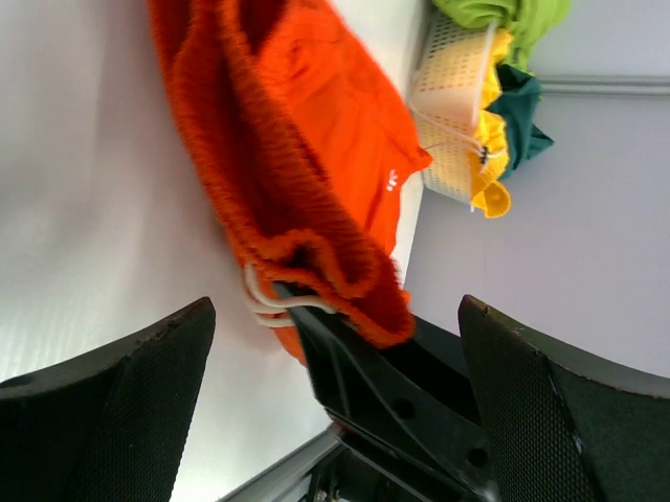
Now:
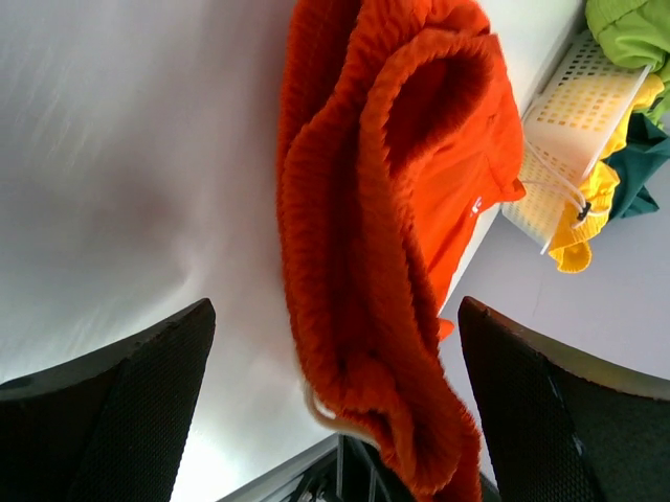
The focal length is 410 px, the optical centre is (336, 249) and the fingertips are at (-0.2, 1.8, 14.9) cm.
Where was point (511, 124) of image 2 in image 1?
[382, 84]
